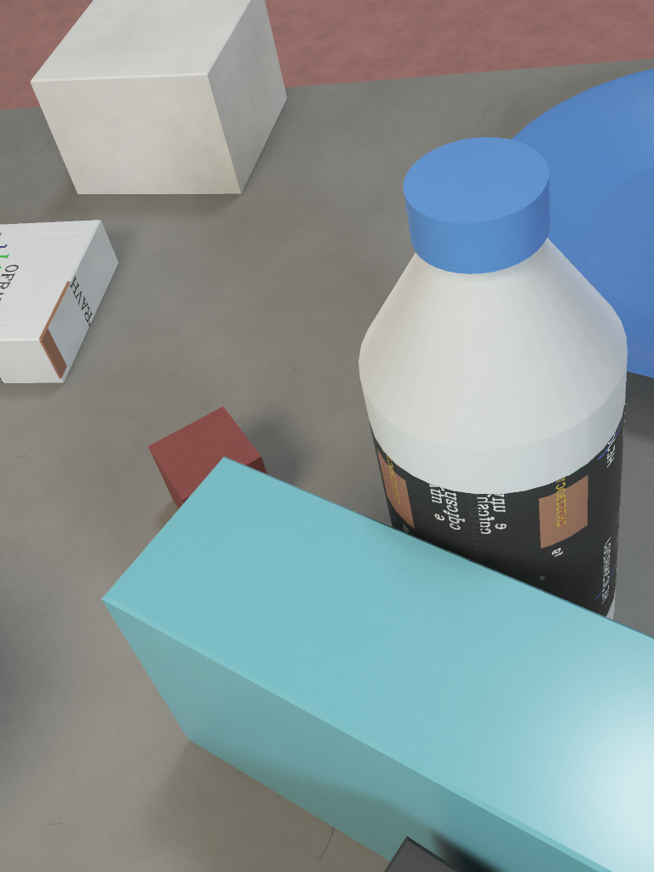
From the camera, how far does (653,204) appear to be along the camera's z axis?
44.4 cm

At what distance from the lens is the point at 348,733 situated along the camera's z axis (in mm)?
224

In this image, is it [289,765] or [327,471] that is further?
[327,471]

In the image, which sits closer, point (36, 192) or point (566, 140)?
point (566, 140)

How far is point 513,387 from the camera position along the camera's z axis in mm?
224

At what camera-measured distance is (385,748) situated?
0.719 feet

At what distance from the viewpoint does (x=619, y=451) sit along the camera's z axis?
257 mm

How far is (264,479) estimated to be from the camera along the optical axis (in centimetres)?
27.6

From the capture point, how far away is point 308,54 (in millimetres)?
2276

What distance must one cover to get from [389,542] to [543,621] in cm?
4.3

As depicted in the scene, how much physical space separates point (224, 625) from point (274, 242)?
0.888 feet

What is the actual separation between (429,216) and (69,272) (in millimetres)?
276

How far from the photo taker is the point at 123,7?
1.724 ft

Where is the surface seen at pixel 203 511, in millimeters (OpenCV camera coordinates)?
(-33, 20, 272)

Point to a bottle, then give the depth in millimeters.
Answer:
[499,380], 223 millimeters

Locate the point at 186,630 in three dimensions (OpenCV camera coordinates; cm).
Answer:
(-3.4, 4.7, 24.8)

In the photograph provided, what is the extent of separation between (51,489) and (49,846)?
0.142 meters
